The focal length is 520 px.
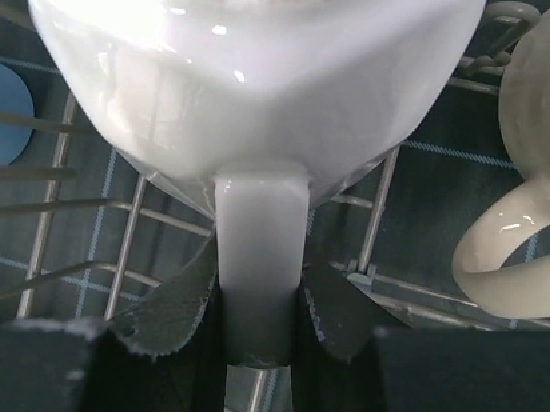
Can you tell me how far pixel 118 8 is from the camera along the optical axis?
7.1 cm

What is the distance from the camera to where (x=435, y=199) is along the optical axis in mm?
252

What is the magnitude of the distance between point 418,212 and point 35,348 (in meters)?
0.232

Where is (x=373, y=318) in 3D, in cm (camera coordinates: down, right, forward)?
(1.8, 1.6, 8.8)

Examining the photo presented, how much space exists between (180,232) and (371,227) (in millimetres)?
103

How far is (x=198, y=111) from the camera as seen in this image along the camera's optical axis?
7.8 centimetres

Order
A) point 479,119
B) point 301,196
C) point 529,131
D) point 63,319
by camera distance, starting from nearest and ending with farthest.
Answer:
1. point 301,196
2. point 529,131
3. point 479,119
4. point 63,319

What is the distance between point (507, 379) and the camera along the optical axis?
39 mm

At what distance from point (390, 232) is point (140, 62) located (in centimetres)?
19.9

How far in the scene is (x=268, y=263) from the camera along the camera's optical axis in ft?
0.322

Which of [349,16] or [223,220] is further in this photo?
[223,220]

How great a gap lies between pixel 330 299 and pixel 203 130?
38mm

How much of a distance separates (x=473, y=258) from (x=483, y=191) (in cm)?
7.4

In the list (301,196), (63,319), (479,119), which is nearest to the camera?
(301,196)

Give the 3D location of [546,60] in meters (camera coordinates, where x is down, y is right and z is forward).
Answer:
(-0.046, 0.086, 0.163)

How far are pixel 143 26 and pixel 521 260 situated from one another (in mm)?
226

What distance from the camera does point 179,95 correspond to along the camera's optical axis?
3.03 inches

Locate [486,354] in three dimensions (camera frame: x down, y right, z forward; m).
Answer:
(0.011, 0.016, 0.041)

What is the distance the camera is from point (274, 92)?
0.246 feet

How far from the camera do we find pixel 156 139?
0.279 feet

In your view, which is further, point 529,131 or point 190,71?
point 529,131

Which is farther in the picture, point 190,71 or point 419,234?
point 419,234

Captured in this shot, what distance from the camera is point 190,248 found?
0.127 metres
